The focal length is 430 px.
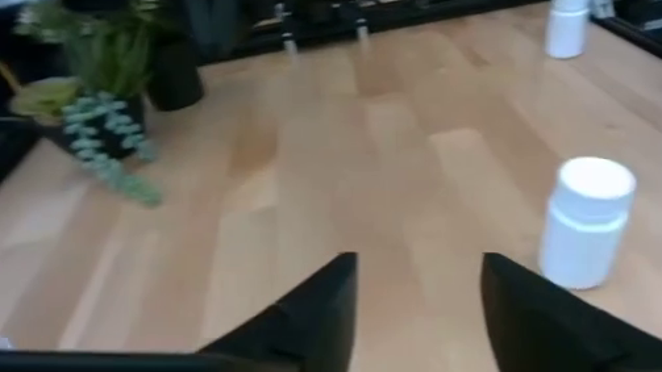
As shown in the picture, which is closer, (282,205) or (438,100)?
(282,205)

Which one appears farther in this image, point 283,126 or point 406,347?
point 283,126

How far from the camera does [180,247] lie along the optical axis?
33.4 centimetres

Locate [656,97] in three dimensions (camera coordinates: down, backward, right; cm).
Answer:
(-8.5, -38.1, 31.1)

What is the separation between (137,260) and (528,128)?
1.142 ft

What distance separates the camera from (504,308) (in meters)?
0.085

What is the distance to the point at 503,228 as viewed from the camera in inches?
11.31

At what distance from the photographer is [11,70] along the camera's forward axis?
1.778 meters

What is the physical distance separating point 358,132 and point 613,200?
25.8 centimetres

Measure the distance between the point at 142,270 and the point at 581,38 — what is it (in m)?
0.502

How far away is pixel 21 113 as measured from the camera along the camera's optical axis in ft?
1.398

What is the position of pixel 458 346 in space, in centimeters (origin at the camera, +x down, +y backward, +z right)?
(8.8, -22.5, 7.0)

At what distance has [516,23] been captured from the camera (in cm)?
58.9

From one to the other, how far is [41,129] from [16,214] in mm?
84

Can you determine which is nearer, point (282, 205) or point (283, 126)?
point (282, 205)

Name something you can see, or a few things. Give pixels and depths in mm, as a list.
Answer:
- bottle (586, 224): 210 mm

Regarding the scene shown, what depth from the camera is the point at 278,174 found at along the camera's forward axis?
0.391 metres

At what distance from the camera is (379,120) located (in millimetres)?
437
